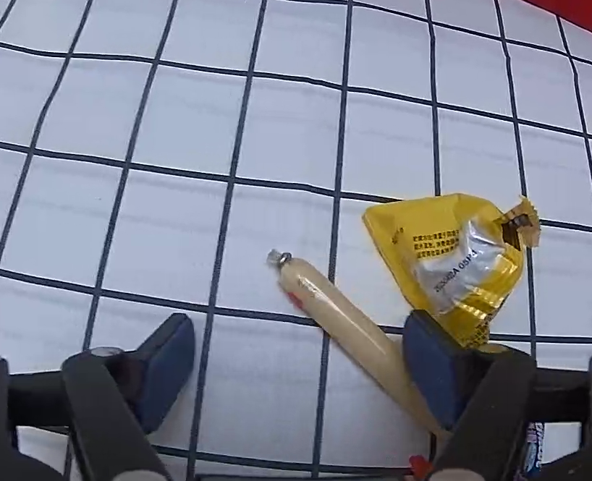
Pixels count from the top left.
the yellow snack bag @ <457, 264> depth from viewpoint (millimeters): 151
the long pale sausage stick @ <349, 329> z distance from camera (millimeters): 170
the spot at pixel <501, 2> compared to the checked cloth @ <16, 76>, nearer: checked cloth @ <16, 76>
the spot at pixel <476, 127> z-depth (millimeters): 212
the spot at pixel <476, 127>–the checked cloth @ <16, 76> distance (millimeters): 191
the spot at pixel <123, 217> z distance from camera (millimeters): 179
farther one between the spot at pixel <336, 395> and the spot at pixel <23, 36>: spot at pixel <23, 36>
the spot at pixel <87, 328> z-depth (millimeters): 165
